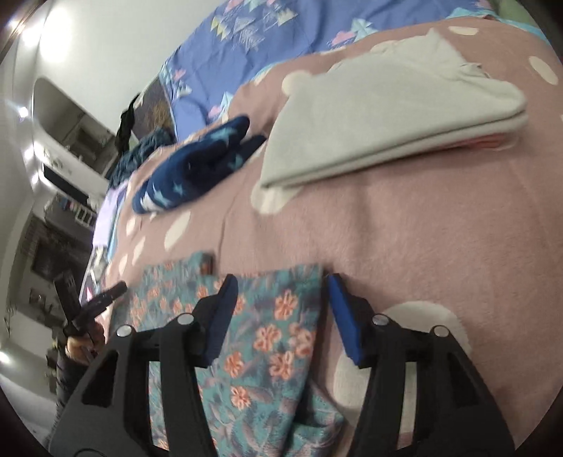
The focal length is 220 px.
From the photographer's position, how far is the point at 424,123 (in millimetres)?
104

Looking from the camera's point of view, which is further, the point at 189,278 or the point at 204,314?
the point at 189,278

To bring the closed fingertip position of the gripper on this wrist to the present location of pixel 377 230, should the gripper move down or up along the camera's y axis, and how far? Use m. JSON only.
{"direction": "up", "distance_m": 0.032}

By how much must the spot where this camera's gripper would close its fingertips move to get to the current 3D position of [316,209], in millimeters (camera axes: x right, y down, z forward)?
(23, -46, 22)

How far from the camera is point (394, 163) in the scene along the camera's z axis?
132 mm

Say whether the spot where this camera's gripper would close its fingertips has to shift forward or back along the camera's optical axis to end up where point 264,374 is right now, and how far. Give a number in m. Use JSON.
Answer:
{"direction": "back", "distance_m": 0.022}

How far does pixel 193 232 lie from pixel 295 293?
18.0 centimetres

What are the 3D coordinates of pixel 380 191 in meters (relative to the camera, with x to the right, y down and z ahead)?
(0.064, -0.020, 0.129)

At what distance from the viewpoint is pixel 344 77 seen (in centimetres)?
19.6

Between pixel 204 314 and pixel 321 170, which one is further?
pixel 321 170

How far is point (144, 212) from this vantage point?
1.597 ft

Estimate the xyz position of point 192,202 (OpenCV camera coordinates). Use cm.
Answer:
(-14.6, -3.4, 33.4)

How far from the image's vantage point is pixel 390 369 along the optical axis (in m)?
0.049

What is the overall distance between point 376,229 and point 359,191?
1.28 inches

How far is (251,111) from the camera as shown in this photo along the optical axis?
1.477ft

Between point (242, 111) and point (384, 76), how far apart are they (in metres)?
0.400

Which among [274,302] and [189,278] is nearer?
[274,302]

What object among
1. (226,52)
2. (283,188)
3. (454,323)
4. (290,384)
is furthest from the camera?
(226,52)

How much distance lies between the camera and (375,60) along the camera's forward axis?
0.631 feet

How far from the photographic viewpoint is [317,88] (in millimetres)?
208

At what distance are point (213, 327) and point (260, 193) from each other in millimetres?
142

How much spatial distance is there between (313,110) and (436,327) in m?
0.195

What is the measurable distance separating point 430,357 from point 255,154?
33.5cm

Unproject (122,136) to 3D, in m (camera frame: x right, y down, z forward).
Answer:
(-1.108, -0.598, 1.110)

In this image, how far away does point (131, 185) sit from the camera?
0.699 metres

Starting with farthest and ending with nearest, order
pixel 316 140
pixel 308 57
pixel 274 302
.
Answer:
pixel 308 57, pixel 316 140, pixel 274 302

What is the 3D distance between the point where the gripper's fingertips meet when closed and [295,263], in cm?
1.5
